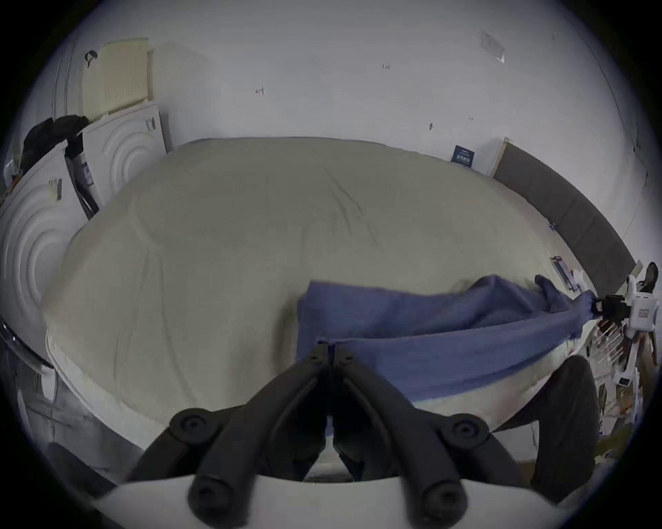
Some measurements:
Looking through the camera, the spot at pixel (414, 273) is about 10.7 inches away.
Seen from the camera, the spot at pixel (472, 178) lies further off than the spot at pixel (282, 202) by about 15.9 inches.
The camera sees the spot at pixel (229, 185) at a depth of 15.8 inches.
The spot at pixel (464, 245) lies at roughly 13.4 inches from the camera.
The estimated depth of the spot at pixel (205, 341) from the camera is 6.8 inches.
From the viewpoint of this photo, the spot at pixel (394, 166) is 24.5 inches away.
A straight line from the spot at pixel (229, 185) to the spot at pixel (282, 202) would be 6.6 inches long.
